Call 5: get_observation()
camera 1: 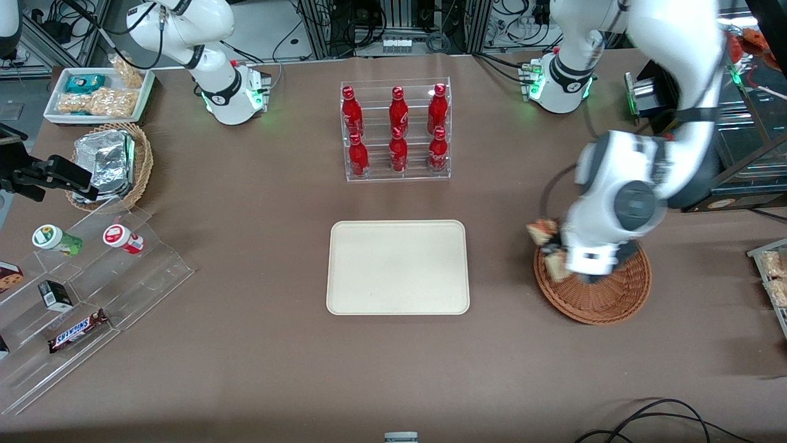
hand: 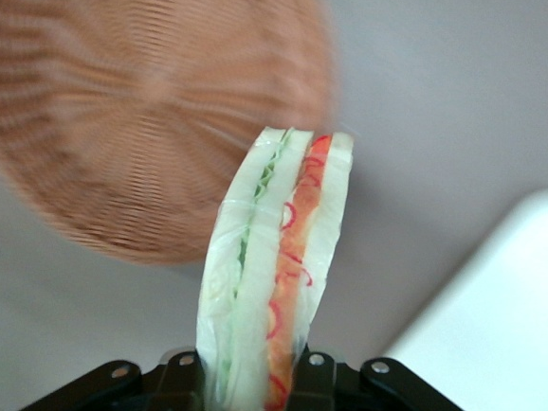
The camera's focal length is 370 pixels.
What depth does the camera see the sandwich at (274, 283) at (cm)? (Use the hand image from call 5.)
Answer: 12.6
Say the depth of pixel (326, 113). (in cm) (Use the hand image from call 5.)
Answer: 26.2
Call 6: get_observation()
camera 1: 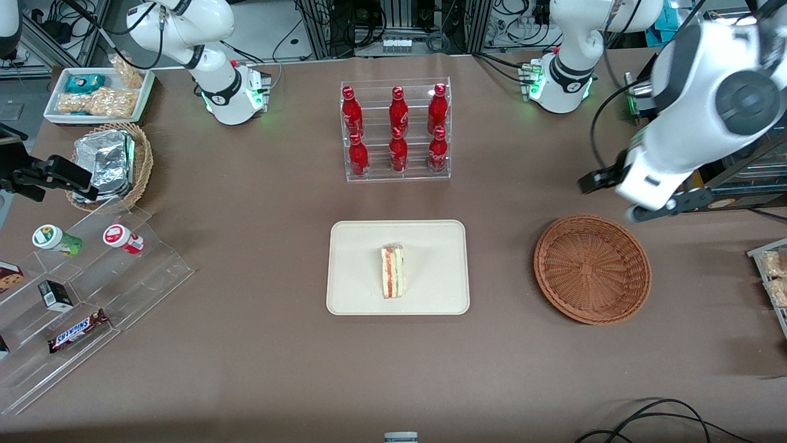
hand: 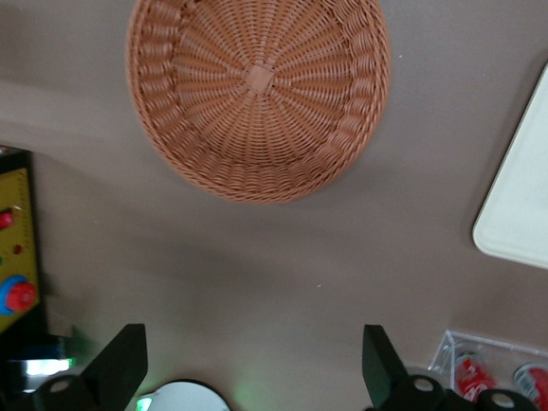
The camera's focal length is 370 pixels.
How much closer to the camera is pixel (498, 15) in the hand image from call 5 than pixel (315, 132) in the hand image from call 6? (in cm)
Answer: 18.9
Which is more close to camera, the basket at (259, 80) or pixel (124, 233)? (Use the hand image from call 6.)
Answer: basket at (259, 80)
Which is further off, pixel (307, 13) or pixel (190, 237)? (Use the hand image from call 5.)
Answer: pixel (190, 237)
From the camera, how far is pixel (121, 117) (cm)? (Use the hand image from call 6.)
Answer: 50.2
